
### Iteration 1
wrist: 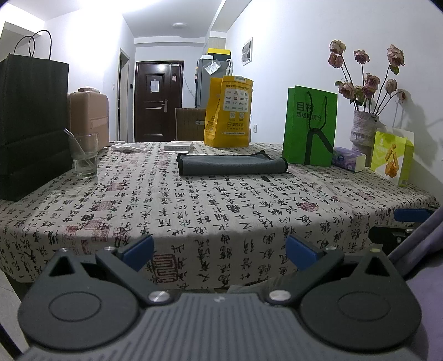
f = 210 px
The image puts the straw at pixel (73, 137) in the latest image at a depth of 41.3 cm.
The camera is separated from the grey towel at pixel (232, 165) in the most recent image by 51.5 cm.

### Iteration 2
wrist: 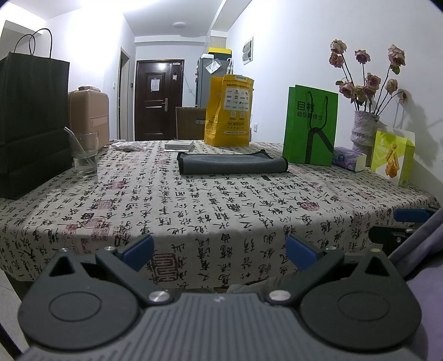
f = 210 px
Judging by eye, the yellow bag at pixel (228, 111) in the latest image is 80.5 cm from the camera.
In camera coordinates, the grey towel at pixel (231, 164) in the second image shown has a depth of 51.1 cm.
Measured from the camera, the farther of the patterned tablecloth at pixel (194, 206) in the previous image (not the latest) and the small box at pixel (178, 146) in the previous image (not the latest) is the small box.
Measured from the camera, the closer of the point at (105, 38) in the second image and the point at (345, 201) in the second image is the point at (345, 201) in the second image.
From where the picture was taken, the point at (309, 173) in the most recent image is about 55.2 cm away.
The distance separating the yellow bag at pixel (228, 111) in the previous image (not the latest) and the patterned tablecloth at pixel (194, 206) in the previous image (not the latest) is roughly 57.5 cm.
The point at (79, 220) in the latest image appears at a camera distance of 26.4 cm.
